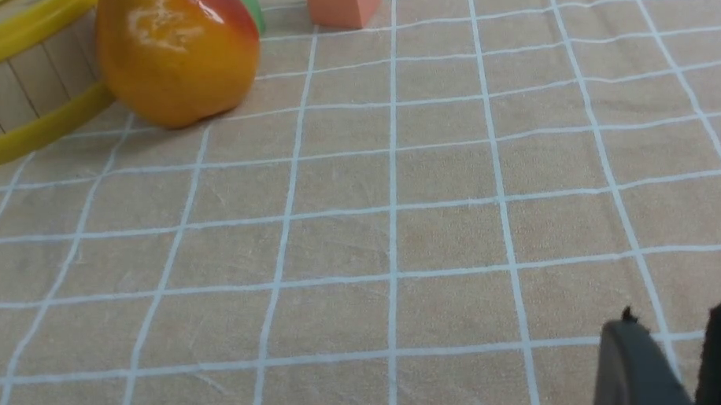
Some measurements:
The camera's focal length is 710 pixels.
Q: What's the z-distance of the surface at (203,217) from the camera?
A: 33.4 cm
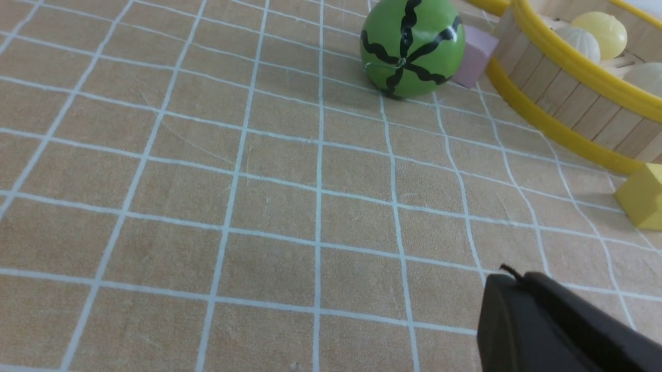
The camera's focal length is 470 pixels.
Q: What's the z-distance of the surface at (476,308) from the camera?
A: 23.3 cm
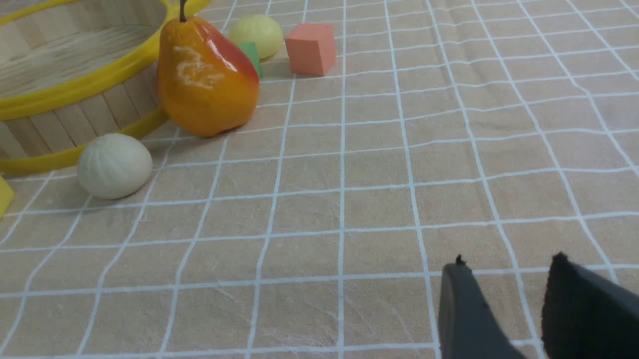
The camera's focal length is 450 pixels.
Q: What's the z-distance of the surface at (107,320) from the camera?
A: 26.3 cm
